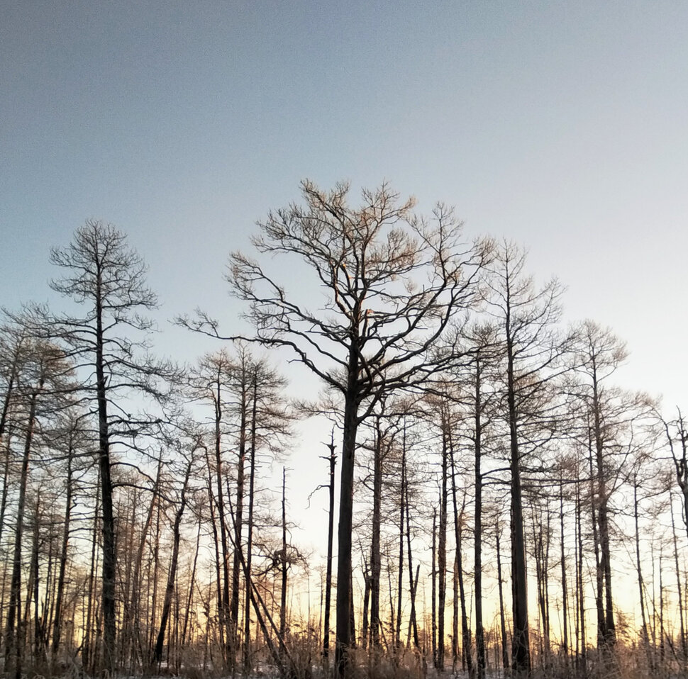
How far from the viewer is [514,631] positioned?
50.3 ft

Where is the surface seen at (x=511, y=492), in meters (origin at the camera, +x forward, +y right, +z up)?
(16.66, 4.36, -4.00)

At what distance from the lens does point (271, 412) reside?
2202 centimetres

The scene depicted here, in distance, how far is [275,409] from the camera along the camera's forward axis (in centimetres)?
2256

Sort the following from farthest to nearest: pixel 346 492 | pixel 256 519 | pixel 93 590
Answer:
pixel 256 519 > pixel 93 590 > pixel 346 492

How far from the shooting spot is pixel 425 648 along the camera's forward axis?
12.7m

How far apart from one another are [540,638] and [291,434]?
1243 centimetres

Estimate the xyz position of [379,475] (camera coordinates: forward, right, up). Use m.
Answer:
(21.03, 1.15, -4.42)

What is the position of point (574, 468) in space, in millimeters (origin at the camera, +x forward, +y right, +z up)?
(17250, 6233, -3498)

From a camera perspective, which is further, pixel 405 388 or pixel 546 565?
pixel 546 565

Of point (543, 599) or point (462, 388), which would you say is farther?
point (543, 599)

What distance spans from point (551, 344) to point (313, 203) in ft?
23.6

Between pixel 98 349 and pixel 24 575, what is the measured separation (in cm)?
1245

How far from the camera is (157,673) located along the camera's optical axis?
10.8 metres

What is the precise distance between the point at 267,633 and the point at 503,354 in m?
8.74

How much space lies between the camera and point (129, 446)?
52.6ft

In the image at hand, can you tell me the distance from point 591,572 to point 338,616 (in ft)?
40.4

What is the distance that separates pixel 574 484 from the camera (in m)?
17.4

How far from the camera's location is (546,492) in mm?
16912

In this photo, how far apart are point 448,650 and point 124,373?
69.2 ft

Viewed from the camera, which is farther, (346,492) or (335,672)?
(346,492)

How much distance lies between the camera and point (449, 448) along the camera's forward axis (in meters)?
21.8

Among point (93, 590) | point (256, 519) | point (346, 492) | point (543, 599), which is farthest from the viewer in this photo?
point (543, 599)
